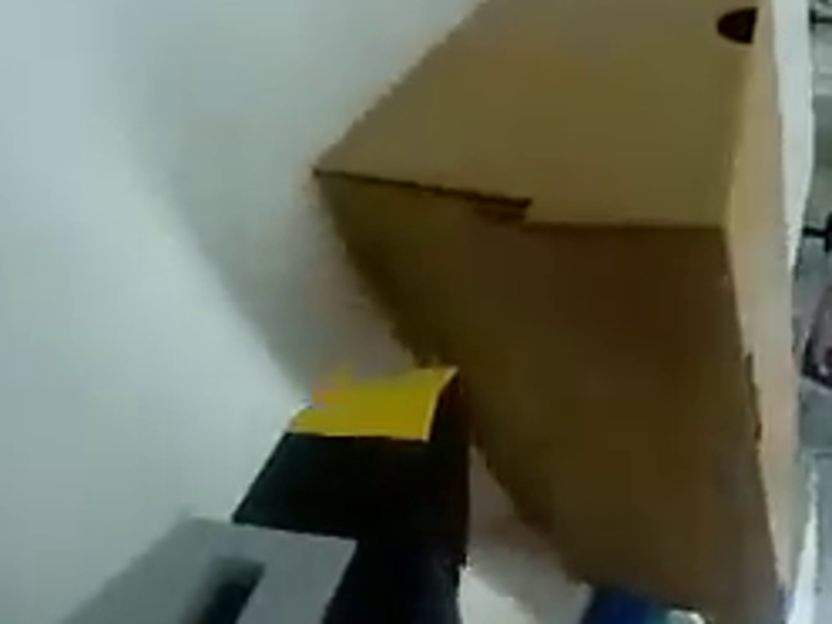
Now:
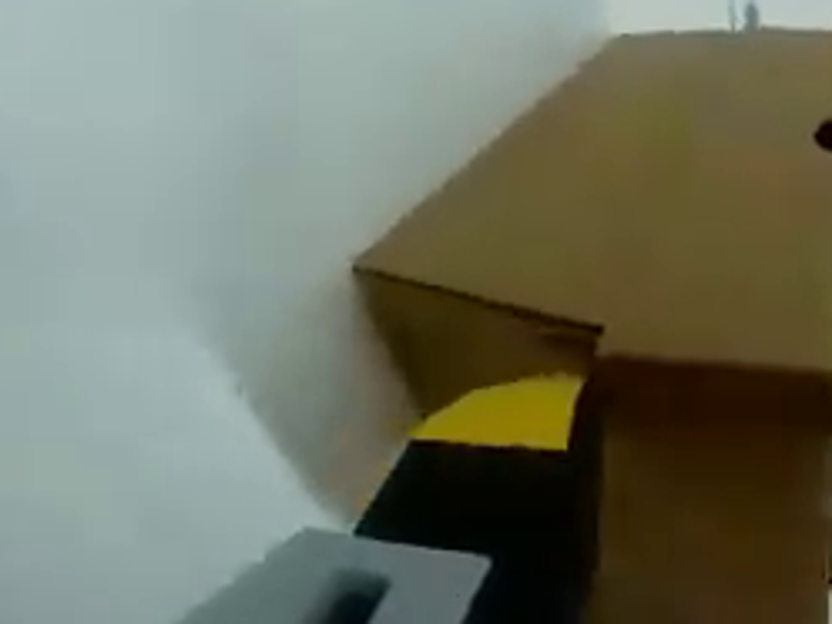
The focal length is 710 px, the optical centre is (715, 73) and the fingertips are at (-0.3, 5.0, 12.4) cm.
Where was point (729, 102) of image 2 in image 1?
[642, 1]
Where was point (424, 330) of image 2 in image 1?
[371, 219]
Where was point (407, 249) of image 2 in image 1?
[360, 149]
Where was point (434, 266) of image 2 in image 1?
[384, 162]
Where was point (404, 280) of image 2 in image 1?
[358, 177]
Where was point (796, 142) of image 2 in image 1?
[701, 34]
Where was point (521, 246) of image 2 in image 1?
[450, 130]
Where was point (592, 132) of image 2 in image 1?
[522, 33]
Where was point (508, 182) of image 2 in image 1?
[443, 79]
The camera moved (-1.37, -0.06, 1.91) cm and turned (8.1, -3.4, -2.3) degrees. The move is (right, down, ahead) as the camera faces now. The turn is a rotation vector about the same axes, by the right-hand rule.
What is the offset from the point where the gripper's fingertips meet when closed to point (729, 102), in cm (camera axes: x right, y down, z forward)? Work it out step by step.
Match in image 1: (642, 1)
Lens distortion: small
Without the rotation = (642, 1) rotated by (-8.1, 3.4, 2.3) degrees = (686, 100)
Disparity in x = 686 - 729 = -43 px
Pixels from centre = 686 - 715 = -29 px
Depth = (focal length * move right - pixels from centre * move ahead) / disparity = (710 * (-1.37) - (-29) * 1.91) / (-43) = (-972.7 - (-55.39)) / (-43) = -917.31 / (-43) = 21.3 cm
Right of the camera = (x - centre x) * depth / focal length = (729 - 715) * 21.3 / 710 = 0.4 cm
Down from the camera = (y - centre y) * depth / focal length = (102 - 73) * 21.3 / 710 = 0.9 cm
Offset = (right, down, depth) - fingertips = (0.4, 0.9, 21.3) - (-0.3, 5.0, 12.4) = (0.7, -4.1, 8.9) cm
Between the fingers? no
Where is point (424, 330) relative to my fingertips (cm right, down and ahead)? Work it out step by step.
Match in image 1: (371, 219)
Lens distortion: too large to triangulate
Estimated depth ~ 14.2 cm
Right of the camera ~ -6.5 cm
Down from the camera ~ 5.8 cm
Offset = (right, down, depth) - fingertips = (-6.5, 5.8, 14.2) - (-0.3, 5.0, 12.4) = (-6.2, 0.8, 1.8) cm
Between the fingers? no
